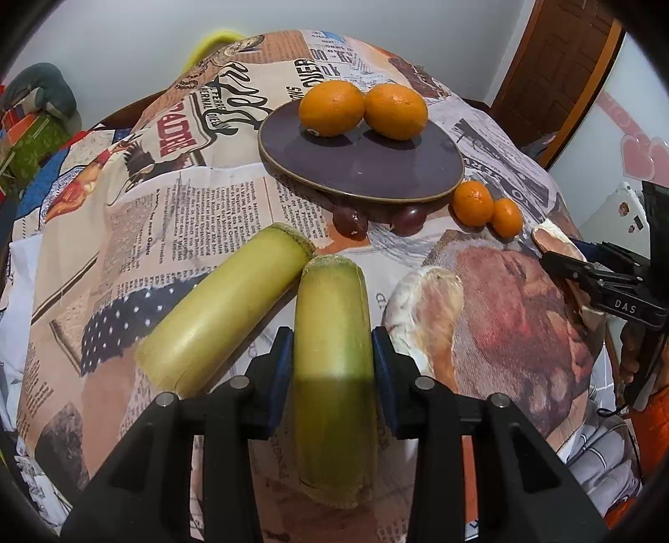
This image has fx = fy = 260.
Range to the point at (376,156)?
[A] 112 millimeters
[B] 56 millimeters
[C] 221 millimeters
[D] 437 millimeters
[C]
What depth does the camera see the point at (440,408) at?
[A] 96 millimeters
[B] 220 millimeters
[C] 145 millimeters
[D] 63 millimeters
[D]
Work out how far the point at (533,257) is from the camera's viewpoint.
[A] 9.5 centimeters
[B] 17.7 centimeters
[B]
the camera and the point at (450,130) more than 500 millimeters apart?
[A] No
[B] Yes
[A]
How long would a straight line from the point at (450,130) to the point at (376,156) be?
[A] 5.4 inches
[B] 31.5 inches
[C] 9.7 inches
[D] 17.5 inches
[A]
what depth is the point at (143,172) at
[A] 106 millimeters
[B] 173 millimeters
[B]
